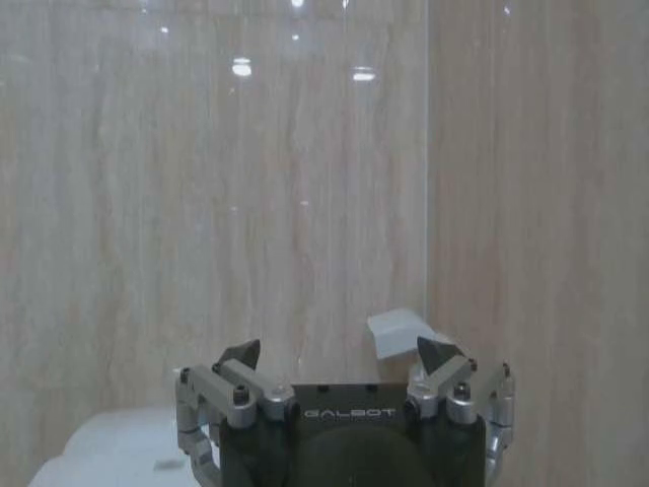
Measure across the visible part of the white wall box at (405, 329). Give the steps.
Physical size: about 8.9 cm
Edge pixels: (400, 308), (412, 351)
Size in pixels = sqrt((412 - 400)^2 + (351 - 308)^2) = 45 px
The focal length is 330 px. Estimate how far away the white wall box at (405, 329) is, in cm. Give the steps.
Distance = focal length * physical size / size in pixels = 330 * 8.9 / 45 = 65.3 cm
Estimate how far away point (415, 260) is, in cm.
73.9
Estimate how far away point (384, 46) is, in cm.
73.3
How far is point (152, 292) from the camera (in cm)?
69.1
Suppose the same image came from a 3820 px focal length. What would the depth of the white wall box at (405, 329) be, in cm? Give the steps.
Distance = focal length * physical size / size in pixels = 3820 * 8.9 / 45 = 755.5 cm
